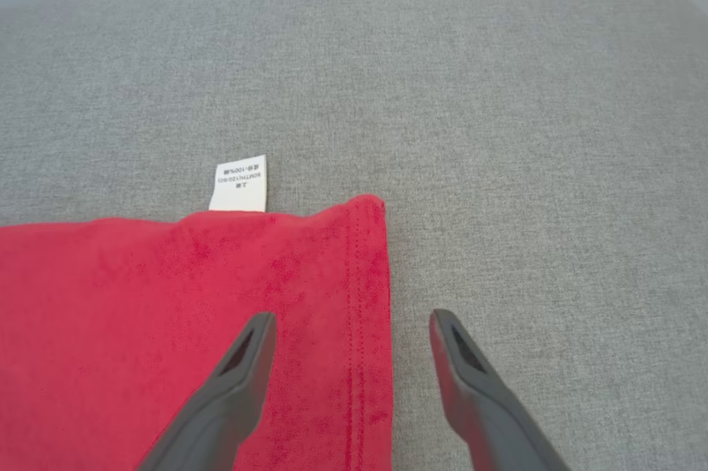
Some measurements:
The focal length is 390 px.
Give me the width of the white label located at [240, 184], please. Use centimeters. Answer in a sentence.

Width-wise, the white label located at [240, 184] comes in at 2.6 centimeters.

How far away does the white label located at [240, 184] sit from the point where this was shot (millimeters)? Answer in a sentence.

The white label located at [240, 184] sits 191 millimeters from the camera.

